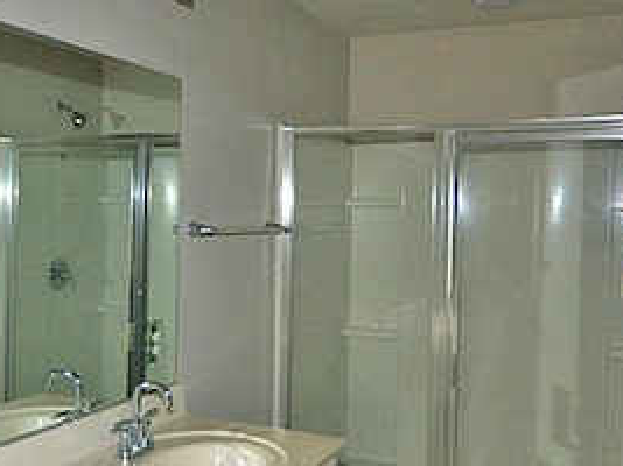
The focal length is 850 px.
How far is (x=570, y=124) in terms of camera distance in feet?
10.2

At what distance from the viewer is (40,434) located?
1.95m

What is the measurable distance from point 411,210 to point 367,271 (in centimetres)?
32

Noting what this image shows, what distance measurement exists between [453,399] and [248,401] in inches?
31.3

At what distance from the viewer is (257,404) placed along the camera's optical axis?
3.14m

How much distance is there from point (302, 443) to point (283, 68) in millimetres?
1565

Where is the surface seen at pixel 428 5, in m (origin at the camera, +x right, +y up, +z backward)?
(0.44, 0.88, -3.56)

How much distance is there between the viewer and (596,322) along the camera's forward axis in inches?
142

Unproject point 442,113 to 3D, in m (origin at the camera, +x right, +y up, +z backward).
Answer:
(0.56, 0.52, -3.95)

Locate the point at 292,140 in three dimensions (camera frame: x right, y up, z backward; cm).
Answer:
(-8, 34, -333)

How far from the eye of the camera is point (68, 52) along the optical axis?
2131 millimetres

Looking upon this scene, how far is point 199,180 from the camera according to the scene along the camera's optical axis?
107 inches

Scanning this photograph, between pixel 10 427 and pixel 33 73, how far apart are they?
0.84 m

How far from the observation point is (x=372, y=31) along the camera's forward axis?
3947 mm

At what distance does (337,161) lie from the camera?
3675 millimetres

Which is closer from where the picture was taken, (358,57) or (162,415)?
(162,415)

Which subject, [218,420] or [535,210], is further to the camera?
[535,210]

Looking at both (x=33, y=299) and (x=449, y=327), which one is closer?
(x=33, y=299)

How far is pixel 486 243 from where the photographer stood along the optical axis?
3.59 meters

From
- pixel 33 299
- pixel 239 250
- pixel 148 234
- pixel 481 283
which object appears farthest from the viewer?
pixel 481 283

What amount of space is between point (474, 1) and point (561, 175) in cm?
76

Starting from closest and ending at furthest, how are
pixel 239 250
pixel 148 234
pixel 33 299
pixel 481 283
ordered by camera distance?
1. pixel 33 299
2. pixel 148 234
3. pixel 239 250
4. pixel 481 283

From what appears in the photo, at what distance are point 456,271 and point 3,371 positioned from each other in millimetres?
1926
